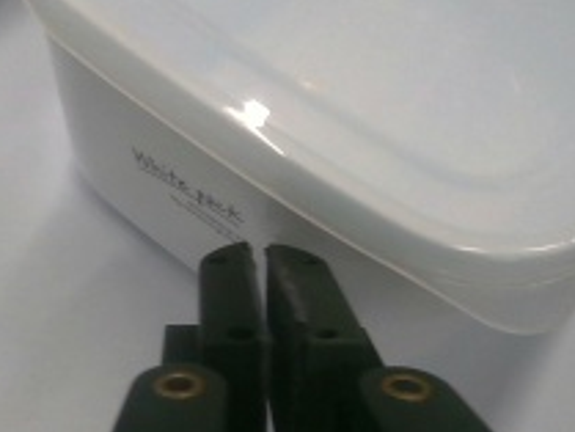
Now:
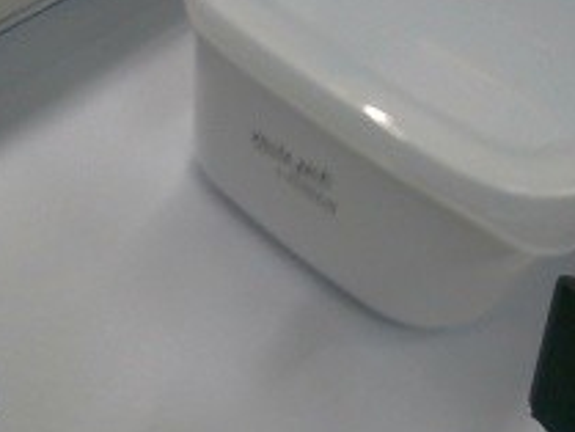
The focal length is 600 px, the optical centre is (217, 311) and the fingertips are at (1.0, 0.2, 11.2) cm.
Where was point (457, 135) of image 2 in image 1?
[395, 169]
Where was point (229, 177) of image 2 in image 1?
[119, 194]
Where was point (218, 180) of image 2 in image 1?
[107, 195]
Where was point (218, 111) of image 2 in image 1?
[88, 119]
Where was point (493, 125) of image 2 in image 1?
[441, 147]
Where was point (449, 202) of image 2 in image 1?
[388, 260]
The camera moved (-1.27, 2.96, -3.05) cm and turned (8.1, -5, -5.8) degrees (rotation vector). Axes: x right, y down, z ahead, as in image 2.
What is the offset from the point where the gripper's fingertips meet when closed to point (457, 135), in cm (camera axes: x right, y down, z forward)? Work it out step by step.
Same point in image 1: (395, 169)
Lens distortion: small
With the camera's turn undone = (395, 169) rotated by (-8.1, 5, 5.8) degrees = (459, 275)
Parallax in y = 275 - 135 = 140 px
Pixels from centre = 275 - 311 = -36 px
Depth = (focal length · move down - pixels from centre · move ahead) / parallax = (600 · 2.96 - (-36) · (-3.05)) / 140 = (1776 - 109.8) / 140 = 1666.2 / 140 = 11.9 cm
Right of the camera = (x - centre x) · depth / focal length = (457 - 217) · 11.9 / 600 = 4.8 cm
Down from the camera = (y - centre y) · depth / focal length = (135 - 311) · 11.9 / 600 = -3.5 cm
From the fingertips = (right, down, depth) - fingertips = (4.8, -3.5, 11.9) - (1.0, 0.2, 11.2) = (3.8, -3.7, 0.7) cm
If I closed now, would that point be between the fingertips? no
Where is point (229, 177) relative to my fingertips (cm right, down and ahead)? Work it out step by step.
Same point in image 1: (119, 194)
Lens distortion: small
With the camera's turn undone = (119, 194) rotated by (-8.1, 5, 5.8) degrees = (181, 274)
Parallax in y = 274 - 177 = 97 px
Pixels from centre = 274 - 311 = -37 px
Depth = (focal length · move down - pixels from centre · move ahead) / parallax = (600 · 2.96 - (-37) · (-3.05)) / 97 = (1776 - 112.85) / 97 = 1663.15 / 97 = 17.1 cm
Right of the camera = (x - centre x) · depth / focal length = (229 - 217) · 17.1 / 600 = 0.3 cm
Down from the camera = (y - centre y) · depth / focal length = (177 - 311) · 17.1 / 600 = -3.8 cm
From the fingertips = (right, down, depth) - fingertips = (0.3, -3.8, 17.1) - (1.0, 0.2, 11.2) = (-0.7, -4.0, 5.9) cm
If I closed now, would that point be between the fingertips? no
